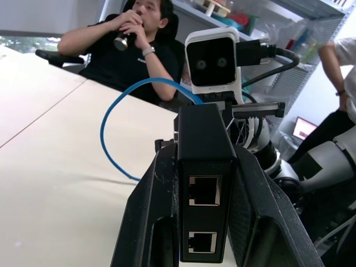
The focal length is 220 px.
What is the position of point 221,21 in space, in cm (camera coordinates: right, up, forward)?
(31.5, 81.2, 155.6)

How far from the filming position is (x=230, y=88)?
0.198 meters

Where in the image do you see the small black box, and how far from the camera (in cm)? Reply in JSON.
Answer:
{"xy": [203, 167], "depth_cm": 7.2}

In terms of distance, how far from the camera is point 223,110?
0.198 m

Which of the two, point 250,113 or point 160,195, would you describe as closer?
point 160,195

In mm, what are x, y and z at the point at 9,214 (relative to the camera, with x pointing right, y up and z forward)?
(-186, -89, 240)

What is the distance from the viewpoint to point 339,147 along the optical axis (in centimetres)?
33.9

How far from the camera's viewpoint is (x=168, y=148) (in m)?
0.083

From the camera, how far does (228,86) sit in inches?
7.80

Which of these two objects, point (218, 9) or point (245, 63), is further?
point (218, 9)

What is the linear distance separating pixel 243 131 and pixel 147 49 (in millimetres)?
826

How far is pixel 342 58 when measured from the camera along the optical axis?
1.020m

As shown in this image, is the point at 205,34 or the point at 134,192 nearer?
the point at 134,192

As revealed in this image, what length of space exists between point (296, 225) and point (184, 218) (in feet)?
0.123

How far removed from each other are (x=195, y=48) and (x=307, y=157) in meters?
0.285

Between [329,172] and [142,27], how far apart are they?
0.977 m

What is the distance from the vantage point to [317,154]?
0.351 metres

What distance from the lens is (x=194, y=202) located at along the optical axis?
7.8cm
